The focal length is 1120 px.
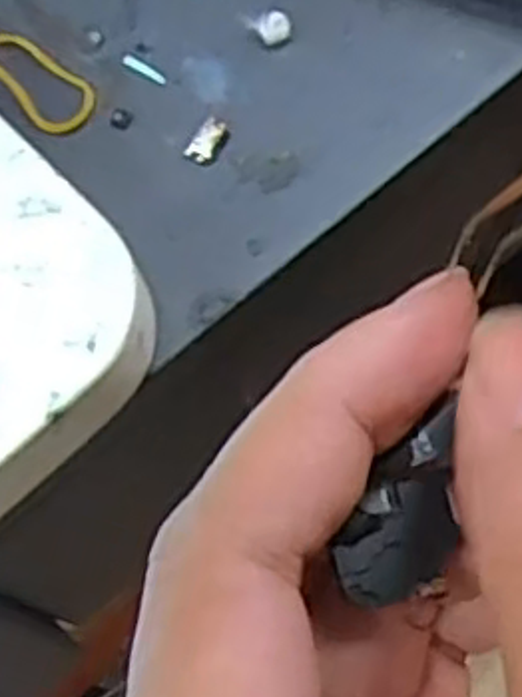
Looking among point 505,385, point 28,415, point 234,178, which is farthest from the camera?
point 234,178

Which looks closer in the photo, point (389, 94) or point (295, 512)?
point (295, 512)

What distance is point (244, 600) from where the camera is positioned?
128 millimetres

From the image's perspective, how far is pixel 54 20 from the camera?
0.940 ft

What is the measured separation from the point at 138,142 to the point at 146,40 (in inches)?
1.11

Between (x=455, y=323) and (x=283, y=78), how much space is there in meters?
0.14

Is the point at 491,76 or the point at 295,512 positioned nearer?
the point at 295,512

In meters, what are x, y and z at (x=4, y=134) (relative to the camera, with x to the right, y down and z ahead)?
(-0.055, -0.046, 0.248)

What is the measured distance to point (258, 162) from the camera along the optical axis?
26.9 centimetres

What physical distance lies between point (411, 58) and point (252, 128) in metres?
0.04

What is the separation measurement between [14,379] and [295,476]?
10.5 centimetres

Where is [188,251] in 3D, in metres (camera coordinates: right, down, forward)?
(-0.017, -0.022, 0.264)

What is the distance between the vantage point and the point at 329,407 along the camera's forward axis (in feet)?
0.46

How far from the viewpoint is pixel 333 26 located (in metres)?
0.28

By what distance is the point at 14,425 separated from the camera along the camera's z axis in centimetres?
22.4

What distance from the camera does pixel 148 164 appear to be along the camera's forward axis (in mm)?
272

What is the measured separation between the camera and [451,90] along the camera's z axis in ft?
0.90

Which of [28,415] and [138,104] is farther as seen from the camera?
[138,104]

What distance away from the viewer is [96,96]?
279 millimetres

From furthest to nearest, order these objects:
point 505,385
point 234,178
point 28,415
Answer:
point 234,178
point 28,415
point 505,385

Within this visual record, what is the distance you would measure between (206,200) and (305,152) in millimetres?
26

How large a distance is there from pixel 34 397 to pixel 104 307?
2.3 centimetres

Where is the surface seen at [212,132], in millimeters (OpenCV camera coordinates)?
(-11, -51, 270)
